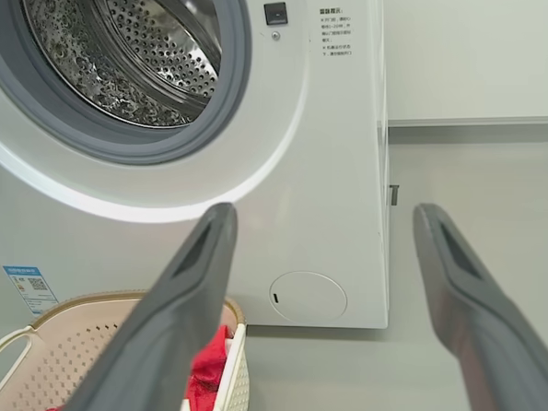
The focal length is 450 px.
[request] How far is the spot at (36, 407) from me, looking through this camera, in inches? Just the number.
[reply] 21
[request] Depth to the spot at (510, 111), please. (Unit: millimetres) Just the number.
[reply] 968
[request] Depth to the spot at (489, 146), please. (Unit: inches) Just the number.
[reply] 41
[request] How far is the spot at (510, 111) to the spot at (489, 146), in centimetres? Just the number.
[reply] 10
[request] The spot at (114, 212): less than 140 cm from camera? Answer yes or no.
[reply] Yes.
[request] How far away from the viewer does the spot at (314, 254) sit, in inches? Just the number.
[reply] 22
